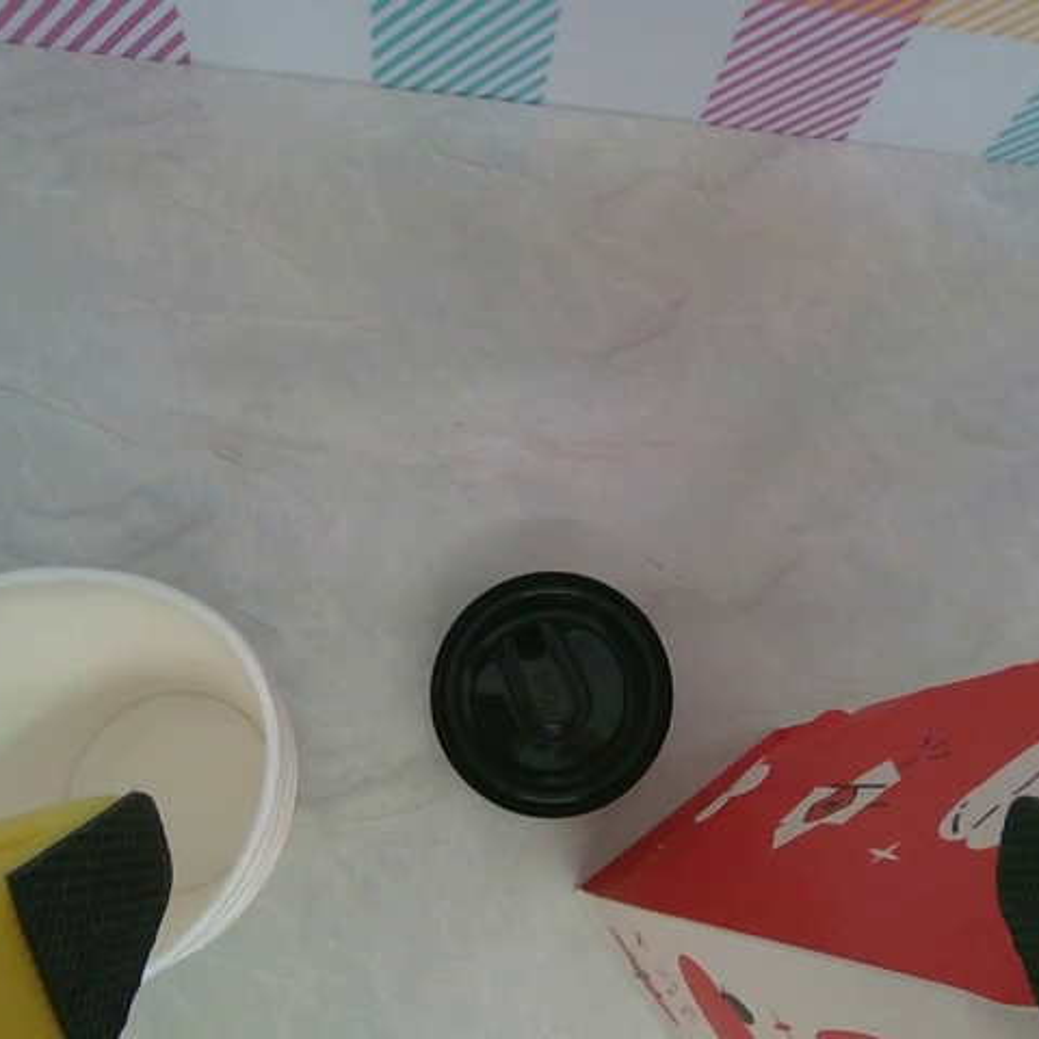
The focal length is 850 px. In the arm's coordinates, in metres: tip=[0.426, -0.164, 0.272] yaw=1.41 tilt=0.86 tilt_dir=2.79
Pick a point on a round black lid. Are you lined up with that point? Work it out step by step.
Round black lid: at (553, 693)
Where the gripper would land if it went straight down: (437, 860)
Error right in the image ≈ 0.040 m
Error up in the image ≈ 0.061 m
Image right, in the arm's axes = (cos(yaw), sin(yaw)) = (cos(1.41), sin(1.41)) = (0.160, 0.987)
Image up, in the arm's axes = (-sin(yaw), cos(yaw)) = (-0.987, 0.160)
Move = error right × image right + error up × image up = 0.040 × (0.160, 0.987) + 0.061 × (-0.987, 0.160) = (-0.054, 0.049) m
New position = tip + move = (0.426, -0.164) + (-0.054, 0.049) = (0.372, -0.115) m
Distance to move = √((-0.054)² + 0.049²) = 0.073 m
Lined up (within 0.02 m)? 0.073 ≥ 0.02, so no
